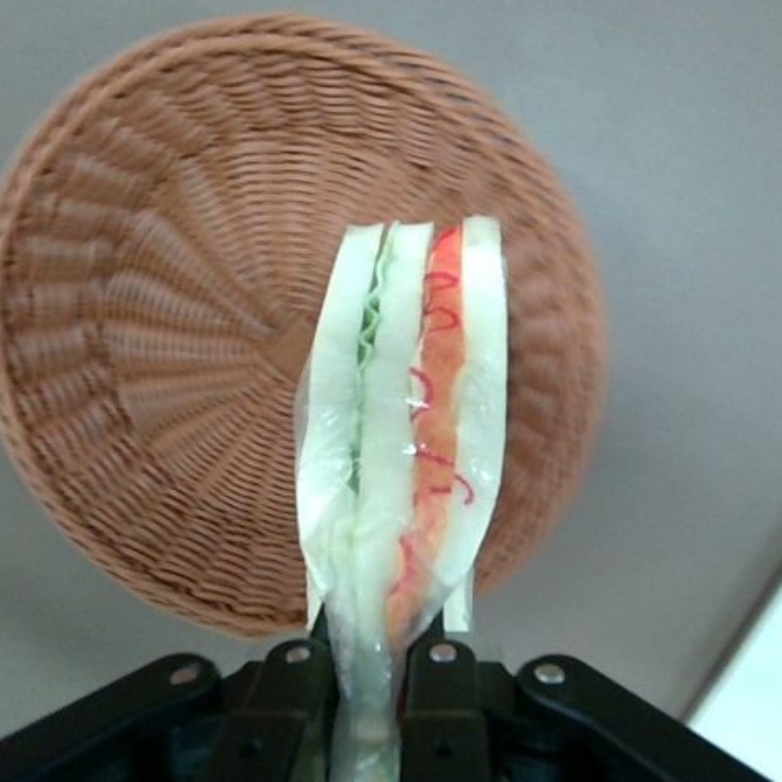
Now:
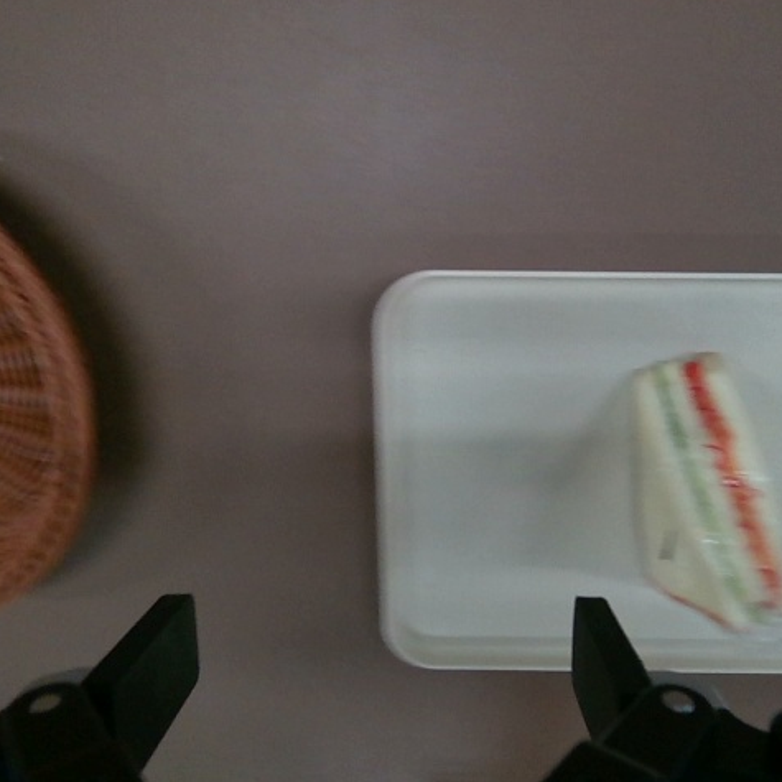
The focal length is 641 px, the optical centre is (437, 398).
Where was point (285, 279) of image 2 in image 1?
[759, 435]
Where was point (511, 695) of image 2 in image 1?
out of view
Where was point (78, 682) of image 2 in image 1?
on the gripper
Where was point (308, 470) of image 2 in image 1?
[662, 614]
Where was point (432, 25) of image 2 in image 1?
out of view
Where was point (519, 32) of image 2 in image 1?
out of view
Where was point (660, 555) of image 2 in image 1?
out of view
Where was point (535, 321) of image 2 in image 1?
out of view
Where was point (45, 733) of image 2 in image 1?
on the gripper
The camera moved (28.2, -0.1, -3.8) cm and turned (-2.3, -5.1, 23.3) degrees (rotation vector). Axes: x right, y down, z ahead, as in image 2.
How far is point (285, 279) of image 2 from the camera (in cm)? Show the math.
Match in image 1: (759, 435)
Lens distortion: small
With the camera's turn undone = (759, 435) rotated by (2.3, 5.1, -23.3) degrees = (816, 262)
Disparity in x = 816 - 285 = 531 px
Pixels from centre = 816 - 437 = 379 px
Depth = (focal length * move right - pixels from centre * move ahead) / disparity = (641 * 28.2 - 379 * (-3.8)) / 531 = (18076.2 - (-1440.2)) / 531 = 19516.4 / 531 = 36.8 cm
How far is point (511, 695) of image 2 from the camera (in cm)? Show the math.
Match in image 1: out of view, so can't triangulate
Depth: about 44.9 cm
